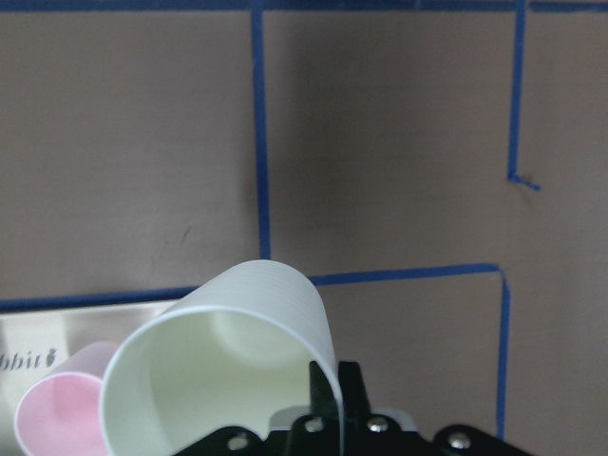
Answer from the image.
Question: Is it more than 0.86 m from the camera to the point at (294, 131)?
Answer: nope

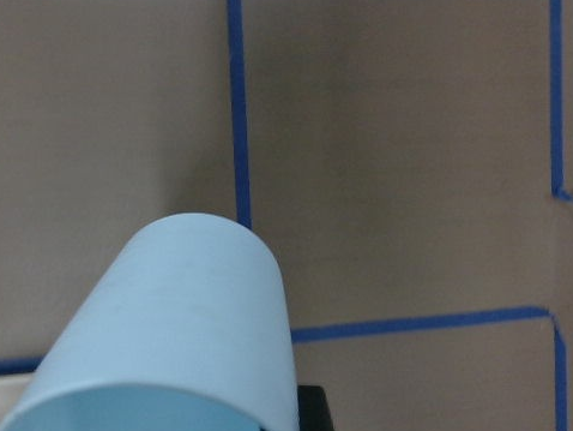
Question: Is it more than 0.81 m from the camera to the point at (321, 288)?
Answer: nope

